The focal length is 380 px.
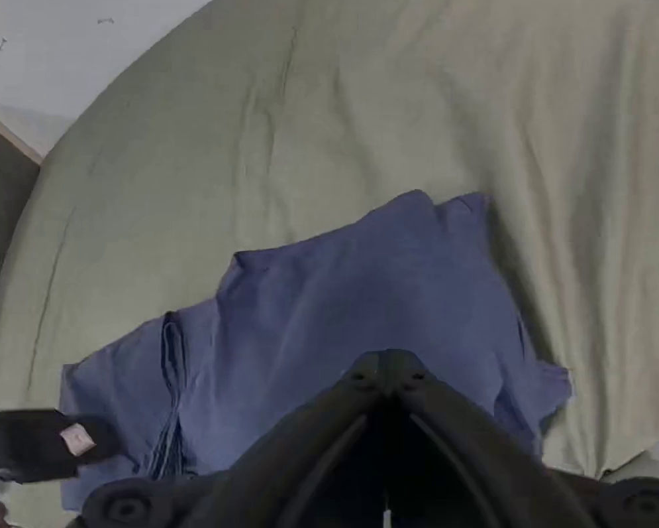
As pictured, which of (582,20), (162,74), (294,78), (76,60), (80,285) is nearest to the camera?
(582,20)

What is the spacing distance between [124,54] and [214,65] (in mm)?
673

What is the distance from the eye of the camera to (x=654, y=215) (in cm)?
15.8

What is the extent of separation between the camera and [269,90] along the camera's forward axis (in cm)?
40.9

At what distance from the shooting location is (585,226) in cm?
18.0

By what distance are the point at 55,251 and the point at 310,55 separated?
55.4cm

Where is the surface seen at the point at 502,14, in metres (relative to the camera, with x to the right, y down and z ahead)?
(0.165, -0.240, 0.283)

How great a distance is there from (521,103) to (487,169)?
66mm

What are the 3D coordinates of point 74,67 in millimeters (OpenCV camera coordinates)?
(-848, -572, 926)

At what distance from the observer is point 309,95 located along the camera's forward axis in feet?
1.188

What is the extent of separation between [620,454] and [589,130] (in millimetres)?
201

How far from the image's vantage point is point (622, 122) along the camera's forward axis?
7.33 inches

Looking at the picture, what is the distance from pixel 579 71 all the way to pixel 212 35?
68.9 centimetres

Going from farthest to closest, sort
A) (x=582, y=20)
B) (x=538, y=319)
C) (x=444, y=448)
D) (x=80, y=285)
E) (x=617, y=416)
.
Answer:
1. (x=80, y=285)
2. (x=582, y=20)
3. (x=538, y=319)
4. (x=617, y=416)
5. (x=444, y=448)

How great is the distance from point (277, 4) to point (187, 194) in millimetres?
418

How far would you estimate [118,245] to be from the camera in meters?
0.438

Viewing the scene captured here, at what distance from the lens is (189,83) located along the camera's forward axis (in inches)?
22.27

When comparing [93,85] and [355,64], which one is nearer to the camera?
[355,64]

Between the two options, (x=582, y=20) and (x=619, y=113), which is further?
(x=582, y=20)

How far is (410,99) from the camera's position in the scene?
28.9 centimetres

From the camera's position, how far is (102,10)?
811 mm

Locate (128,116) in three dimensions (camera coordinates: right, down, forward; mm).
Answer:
(-425, -282, 670)

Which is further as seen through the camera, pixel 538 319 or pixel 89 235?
pixel 89 235
